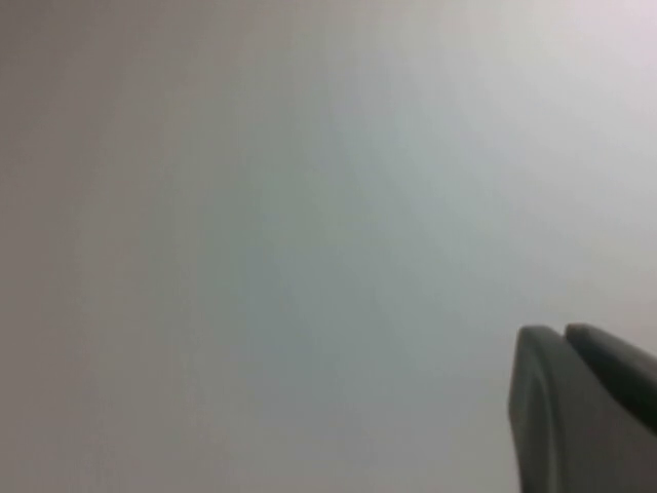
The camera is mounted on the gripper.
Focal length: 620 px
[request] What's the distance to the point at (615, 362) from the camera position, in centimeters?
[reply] 9.1 centimeters
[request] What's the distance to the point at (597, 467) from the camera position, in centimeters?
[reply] 4.7 centimeters
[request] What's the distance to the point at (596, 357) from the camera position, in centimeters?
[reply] 9.2 centimeters
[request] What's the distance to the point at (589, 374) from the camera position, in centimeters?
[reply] 8.5 centimeters
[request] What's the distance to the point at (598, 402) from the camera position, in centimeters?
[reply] 7.2 centimeters
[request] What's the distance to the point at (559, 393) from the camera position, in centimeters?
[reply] 7.6 centimeters
